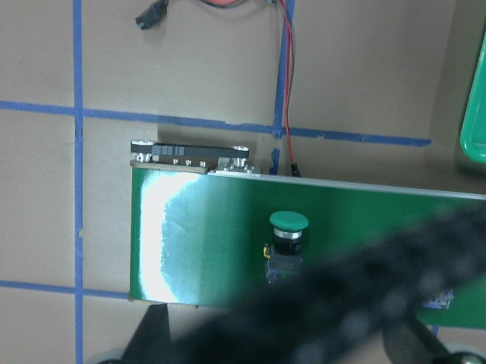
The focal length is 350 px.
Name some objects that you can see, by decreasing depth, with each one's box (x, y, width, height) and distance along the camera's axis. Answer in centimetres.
1. red and black wire: [279, 0, 22, 177], 40.6 cm
2. black cable connector: [135, 0, 34, 30], 38.3 cm
3. green push button: [270, 211, 38, 22], 35.4 cm

